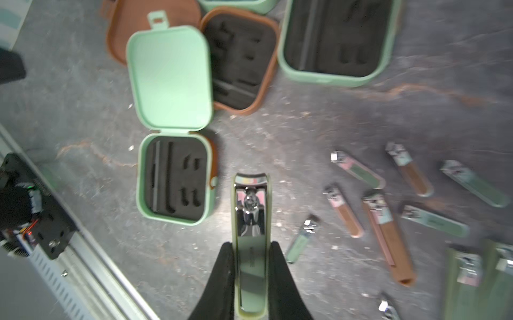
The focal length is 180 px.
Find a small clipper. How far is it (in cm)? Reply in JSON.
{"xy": [341, 158], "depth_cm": 19.8}
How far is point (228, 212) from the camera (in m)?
0.234
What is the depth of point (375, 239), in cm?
19.2
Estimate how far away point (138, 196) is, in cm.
24.5
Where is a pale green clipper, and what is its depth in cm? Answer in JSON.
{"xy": [414, 214], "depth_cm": 18.2}
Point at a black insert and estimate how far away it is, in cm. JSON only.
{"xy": [337, 31], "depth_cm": 19.8}
